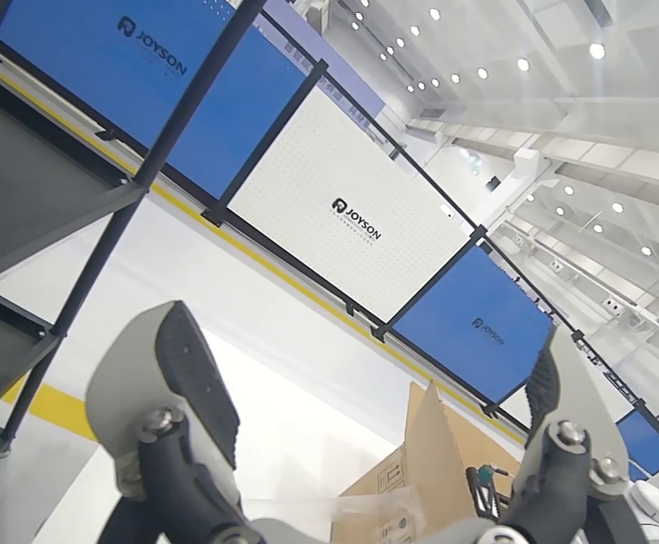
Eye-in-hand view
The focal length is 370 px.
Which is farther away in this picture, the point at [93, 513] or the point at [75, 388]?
The point at [75, 388]
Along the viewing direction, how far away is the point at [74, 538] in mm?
Approximately 315 millimeters
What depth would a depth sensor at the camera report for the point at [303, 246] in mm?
Approximately 2614 millimeters
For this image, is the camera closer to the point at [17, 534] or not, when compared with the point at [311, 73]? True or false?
True
